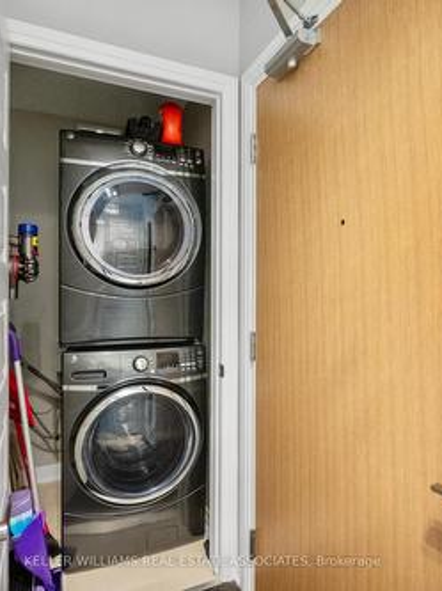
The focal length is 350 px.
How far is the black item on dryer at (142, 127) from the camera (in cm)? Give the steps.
Opposite edges: (124, 129), (160, 129)
Physical span ≈ 19.7 cm
Span in pixels = 160 − 124 = 36 px
Depth = focal length × physical span / span in pixels = 350 × 19.7 / 36 = 191.5 cm
